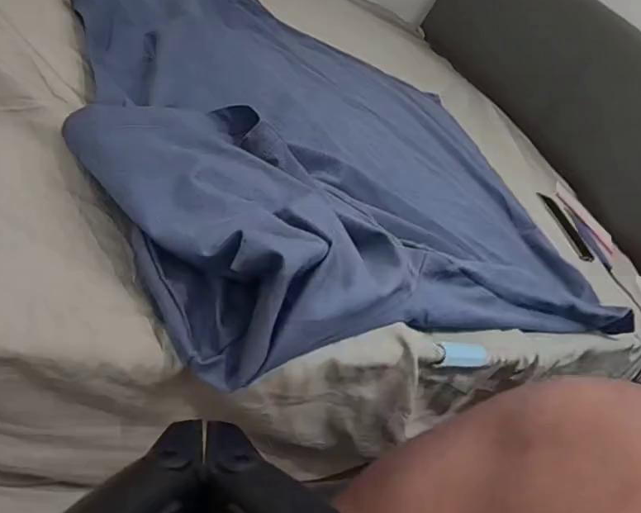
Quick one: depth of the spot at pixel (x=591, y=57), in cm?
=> 120.2 cm
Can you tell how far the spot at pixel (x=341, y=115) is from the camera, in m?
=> 0.465 m
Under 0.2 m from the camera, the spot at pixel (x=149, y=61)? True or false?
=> False
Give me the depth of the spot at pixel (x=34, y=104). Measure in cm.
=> 21.9 cm
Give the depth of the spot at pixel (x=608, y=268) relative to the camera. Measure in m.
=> 0.876 m
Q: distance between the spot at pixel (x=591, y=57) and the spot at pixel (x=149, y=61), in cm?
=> 137.3 cm
